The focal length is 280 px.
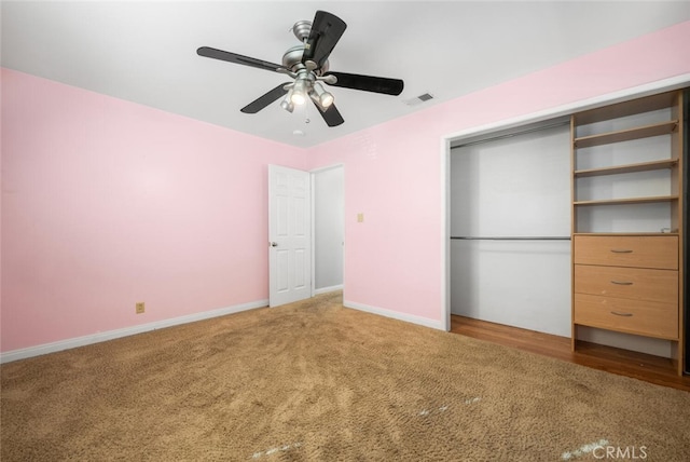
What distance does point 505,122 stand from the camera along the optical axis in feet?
8.85

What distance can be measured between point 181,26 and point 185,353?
2.62 metres

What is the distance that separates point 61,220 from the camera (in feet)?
8.80

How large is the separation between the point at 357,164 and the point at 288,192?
1.18 metres

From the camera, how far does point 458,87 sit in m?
2.82

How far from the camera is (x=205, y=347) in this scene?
272 centimetres

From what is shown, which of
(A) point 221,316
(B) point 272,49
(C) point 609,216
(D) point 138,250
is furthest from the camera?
(A) point 221,316

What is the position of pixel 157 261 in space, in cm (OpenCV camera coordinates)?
(-216, 36, 327)

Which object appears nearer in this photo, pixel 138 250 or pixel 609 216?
pixel 609 216

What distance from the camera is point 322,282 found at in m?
5.11

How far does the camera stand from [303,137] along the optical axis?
4242 mm

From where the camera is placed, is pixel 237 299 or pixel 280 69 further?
pixel 237 299

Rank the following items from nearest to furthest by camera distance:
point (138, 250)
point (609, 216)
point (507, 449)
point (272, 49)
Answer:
point (507, 449) → point (272, 49) → point (609, 216) → point (138, 250)

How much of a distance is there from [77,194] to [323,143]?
3042 millimetres

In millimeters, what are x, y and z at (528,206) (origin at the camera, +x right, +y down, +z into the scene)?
(2051, -271, 3150)

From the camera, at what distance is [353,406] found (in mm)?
1767

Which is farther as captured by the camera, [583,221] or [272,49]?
[583,221]

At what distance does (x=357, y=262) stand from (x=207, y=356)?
7.15ft

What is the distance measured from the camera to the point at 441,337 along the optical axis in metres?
2.92

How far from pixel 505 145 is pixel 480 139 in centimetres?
28

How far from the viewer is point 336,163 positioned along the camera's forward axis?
429 cm

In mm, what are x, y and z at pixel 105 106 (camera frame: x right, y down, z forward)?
(-2468, -1281, 2904)

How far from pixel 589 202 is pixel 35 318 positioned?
499 cm
